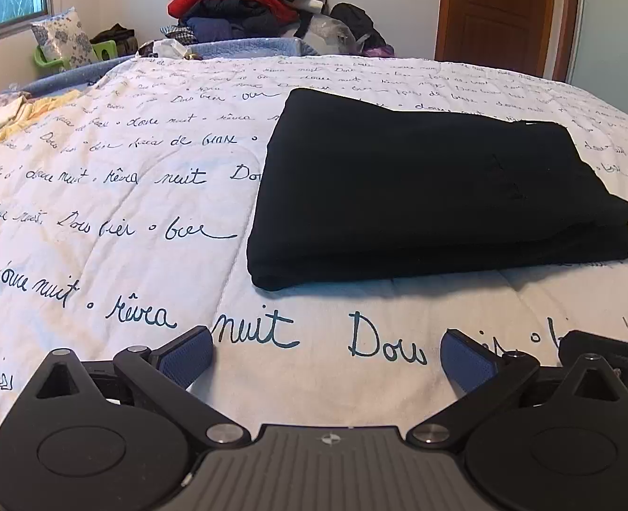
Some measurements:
Input: I want to know how far the quilted white bedspread at (122, 225) is from the camera. Tell me briefly.
Output: Around 22.8 cm.
Input: distance camera the black pants at (428, 187)
Tell me briefly.
Output: Looks like 21.0 cm.
Input: Which one is farther, camera-wise: the spot at (211, 100) or the spot at (470, 60)? Tell me briefly.
Output: The farther one is the spot at (470, 60).
Input: Is the spot at (217, 287) set back farther from the camera than the spot at (338, 163)? Answer yes or no.
Output: No.
Input: Work out how far the spot at (588, 215) is from the camera's viewpoint. Tell me briefly.
Output: 18.5 cm from the camera.
